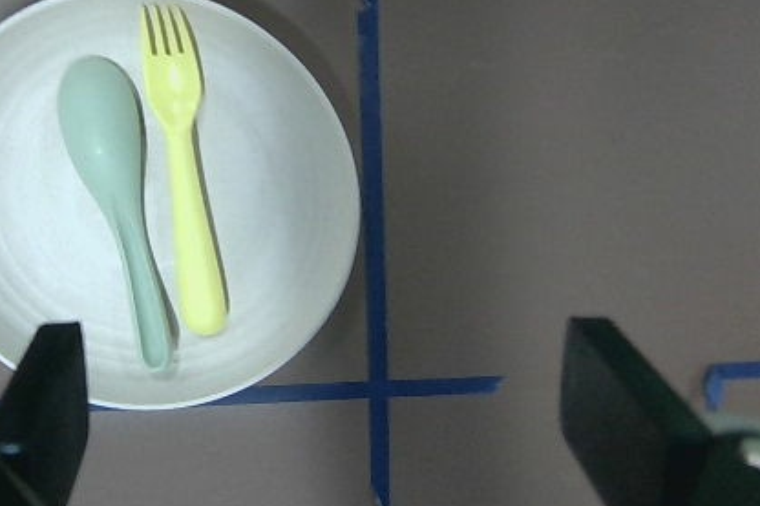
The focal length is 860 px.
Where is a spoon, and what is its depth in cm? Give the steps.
Location: (97, 106)
Edges: (83, 59), (169, 360)
Span in the image = √((169 − 83)² + (360 − 59)²) = 313 px
Physical span ≈ 15.1 cm
Depth = focal length × physical span ÷ span in the image = 860 × 15.1 ÷ 313 = 41.5 cm
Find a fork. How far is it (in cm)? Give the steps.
Location: (170, 64)
Edges: (163, 10), (212, 333)
Span in the image = √((212 − 163)² + (333 − 10)²) = 327 px
Physical span ≈ 15.8 cm
Depth = focal length × physical span ÷ span in the image = 860 × 15.8 ÷ 327 = 41.6 cm
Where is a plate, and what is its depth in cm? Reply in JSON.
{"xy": [17, 240], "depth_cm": 41.7}
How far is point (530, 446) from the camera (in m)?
0.450
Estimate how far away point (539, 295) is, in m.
0.427
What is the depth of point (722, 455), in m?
0.101
